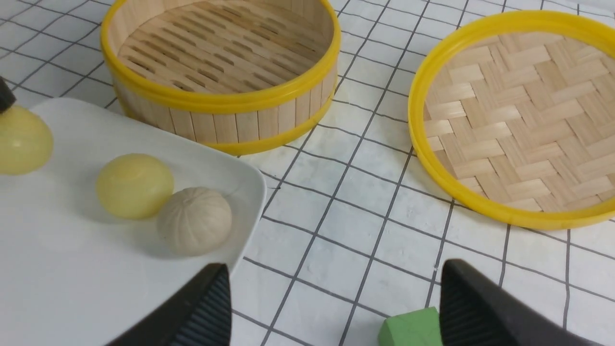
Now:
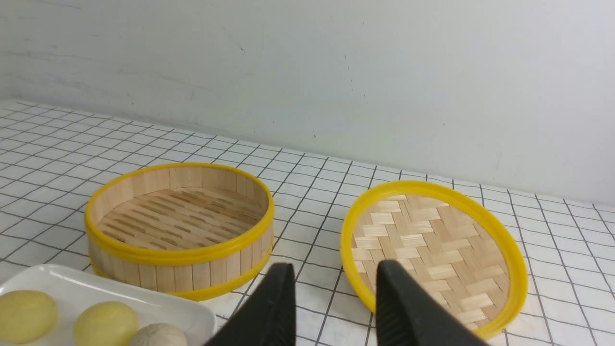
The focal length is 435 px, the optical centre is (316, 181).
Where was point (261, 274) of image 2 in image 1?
[320, 124]
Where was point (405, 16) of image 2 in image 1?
out of view
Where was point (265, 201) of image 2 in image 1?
[329, 28]
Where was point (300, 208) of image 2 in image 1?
[371, 37]
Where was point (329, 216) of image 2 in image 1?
[409, 50]
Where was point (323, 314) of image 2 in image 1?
[394, 183]
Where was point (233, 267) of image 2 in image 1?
[287, 118]
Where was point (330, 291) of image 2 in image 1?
[405, 154]
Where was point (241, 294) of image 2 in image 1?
[296, 149]
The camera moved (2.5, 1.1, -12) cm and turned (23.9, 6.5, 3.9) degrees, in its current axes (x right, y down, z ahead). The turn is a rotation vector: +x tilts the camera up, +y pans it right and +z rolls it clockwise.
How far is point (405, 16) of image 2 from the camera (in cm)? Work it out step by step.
Same point in image 1: out of view, so can't triangulate
Depth by eye ≈ 72.2 cm
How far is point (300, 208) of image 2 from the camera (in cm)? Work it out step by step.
Same point in image 1: (371, 37)
Lens distortion: small
Without the rotation = (371, 37) rotated by (-23.9, -6.5, -3.9) degrees = (316, 222)
Disparity in x = 316 - 300 = 16 px
Pixels from centre = 316 - 316 = 0 px
Depth = (focal length · move right - pixels from centre · move ahead) / disparity = (435 · 2.5 - 0 · (-12)) / 16 = (1087.5 - 0) / 16 = 1087.5 / 16 = 68.0 cm
